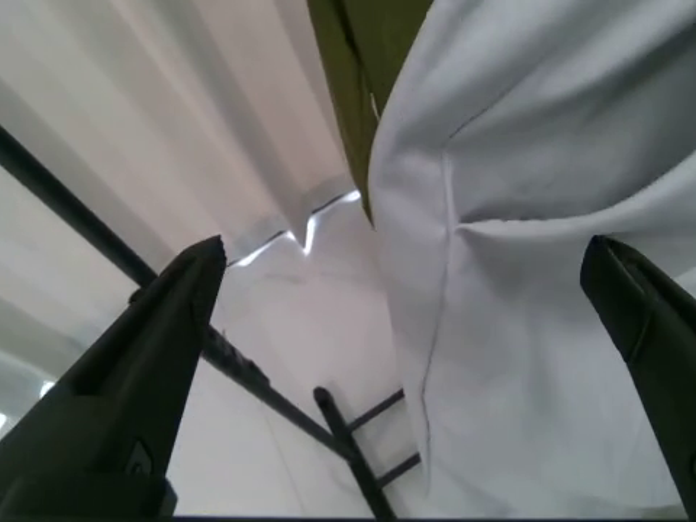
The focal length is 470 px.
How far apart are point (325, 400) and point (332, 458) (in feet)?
0.44

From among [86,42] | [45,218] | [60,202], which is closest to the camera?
[60,202]

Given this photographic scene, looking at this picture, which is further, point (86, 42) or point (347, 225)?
point (347, 225)

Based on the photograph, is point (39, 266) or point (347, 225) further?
point (347, 225)

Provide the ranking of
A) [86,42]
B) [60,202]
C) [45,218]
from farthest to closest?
[45,218] > [86,42] > [60,202]

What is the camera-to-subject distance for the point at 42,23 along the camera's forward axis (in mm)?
912

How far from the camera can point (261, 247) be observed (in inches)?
60.86

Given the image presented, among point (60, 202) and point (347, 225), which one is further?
point (347, 225)

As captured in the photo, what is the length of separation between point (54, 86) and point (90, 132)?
0.12m

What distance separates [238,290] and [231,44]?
71.9 centimetres

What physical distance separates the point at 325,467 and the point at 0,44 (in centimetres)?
109.0

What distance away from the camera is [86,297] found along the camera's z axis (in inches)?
53.70

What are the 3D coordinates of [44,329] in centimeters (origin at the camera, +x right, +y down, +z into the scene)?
(-86.1, 19.6, 135.3)

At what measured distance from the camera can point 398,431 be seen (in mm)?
1076

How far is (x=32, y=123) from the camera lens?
1.01 m

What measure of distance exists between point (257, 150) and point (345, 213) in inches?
15.41

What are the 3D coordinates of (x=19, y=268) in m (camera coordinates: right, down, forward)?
(-0.833, 0.020, 1.212)

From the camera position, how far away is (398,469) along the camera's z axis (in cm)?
102.4

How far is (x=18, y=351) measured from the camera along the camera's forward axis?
50.43 inches

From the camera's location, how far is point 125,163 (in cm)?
116.6

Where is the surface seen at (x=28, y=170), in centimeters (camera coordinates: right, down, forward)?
(-25.2, -7.2, 37.6)

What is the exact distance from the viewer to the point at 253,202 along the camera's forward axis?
140.8 centimetres

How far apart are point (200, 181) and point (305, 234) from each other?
0.38 m
